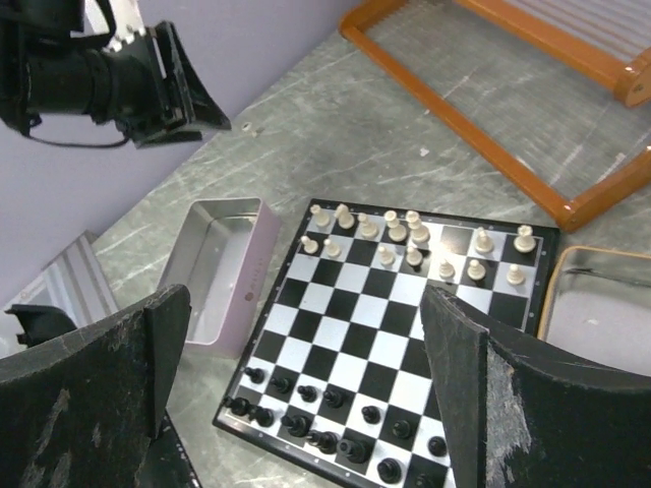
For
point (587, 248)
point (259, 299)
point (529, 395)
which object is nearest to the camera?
point (529, 395)

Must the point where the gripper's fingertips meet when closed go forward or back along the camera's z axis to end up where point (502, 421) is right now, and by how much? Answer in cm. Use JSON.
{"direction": "back", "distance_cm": 6.7}

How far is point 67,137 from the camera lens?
0.623 meters

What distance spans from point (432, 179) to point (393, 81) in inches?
7.70

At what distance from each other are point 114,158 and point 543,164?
60.3cm

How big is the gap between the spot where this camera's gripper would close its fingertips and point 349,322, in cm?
31.2

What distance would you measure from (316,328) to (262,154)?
0.311m

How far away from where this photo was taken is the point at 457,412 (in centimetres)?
11.0

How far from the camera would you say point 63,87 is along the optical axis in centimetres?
34.4

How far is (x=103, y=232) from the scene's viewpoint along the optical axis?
743mm

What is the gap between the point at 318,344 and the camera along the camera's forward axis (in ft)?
1.487

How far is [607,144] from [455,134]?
163mm

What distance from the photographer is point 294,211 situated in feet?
1.899

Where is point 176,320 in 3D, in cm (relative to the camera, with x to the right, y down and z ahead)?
(-4.6, 2.4, 13.6)

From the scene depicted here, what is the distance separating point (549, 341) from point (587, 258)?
0.258ft

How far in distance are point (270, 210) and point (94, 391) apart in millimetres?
472

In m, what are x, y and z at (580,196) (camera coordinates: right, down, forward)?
(0.234, -0.043, 0.405)

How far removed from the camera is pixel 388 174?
553 millimetres

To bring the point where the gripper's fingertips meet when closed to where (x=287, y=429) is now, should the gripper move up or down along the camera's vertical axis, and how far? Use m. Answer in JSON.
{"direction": "down", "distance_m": 0.158}

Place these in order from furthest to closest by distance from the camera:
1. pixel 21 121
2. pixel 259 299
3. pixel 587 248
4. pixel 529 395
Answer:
pixel 259 299
pixel 587 248
pixel 21 121
pixel 529 395

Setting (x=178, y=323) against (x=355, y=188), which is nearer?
(x=178, y=323)

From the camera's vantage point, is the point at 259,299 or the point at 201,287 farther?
the point at 201,287

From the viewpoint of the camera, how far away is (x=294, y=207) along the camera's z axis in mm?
583

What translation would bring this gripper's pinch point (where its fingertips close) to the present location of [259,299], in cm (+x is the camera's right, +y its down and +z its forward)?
(-7.1, 4.8, 37.6)

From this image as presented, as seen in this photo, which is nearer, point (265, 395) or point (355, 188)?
point (265, 395)

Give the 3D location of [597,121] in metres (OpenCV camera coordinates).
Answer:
(0.298, -0.134, 0.481)

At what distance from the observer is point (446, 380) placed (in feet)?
0.394
